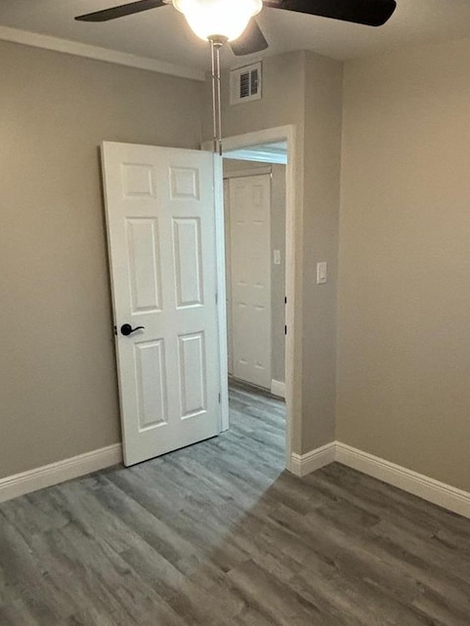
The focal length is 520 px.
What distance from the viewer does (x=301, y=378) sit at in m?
3.12

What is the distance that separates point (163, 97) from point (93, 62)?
0.48 m

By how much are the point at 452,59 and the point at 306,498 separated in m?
2.43

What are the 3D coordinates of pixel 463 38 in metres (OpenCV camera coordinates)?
(1.09, -1.31, 2.47)

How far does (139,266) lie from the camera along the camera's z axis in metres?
3.23

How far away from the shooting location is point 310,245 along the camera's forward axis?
9.95ft

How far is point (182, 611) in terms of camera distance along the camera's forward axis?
2.10 metres

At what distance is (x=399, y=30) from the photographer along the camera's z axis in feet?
7.99

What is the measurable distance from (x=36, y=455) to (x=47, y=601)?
1.04 m

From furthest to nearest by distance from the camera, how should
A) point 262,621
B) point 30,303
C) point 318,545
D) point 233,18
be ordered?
1. point 30,303
2. point 318,545
3. point 262,621
4. point 233,18

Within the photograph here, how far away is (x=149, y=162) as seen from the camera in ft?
10.5

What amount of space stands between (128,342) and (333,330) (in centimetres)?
129

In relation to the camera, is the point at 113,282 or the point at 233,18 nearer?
the point at 233,18

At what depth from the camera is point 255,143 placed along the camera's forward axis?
124 inches

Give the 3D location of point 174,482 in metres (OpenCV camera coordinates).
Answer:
(-0.37, 1.03, 3.14)

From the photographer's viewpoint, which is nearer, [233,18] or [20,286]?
[233,18]

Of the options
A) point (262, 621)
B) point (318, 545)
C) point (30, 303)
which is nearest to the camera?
point (262, 621)

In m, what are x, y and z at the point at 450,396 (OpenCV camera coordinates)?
(1.17, 0.45, 2.73)

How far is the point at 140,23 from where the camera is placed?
8.19 feet

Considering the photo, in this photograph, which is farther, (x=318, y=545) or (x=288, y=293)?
(x=288, y=293)

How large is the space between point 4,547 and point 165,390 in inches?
50.2

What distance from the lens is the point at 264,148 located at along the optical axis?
3442mm

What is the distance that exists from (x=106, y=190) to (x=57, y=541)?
1909mm
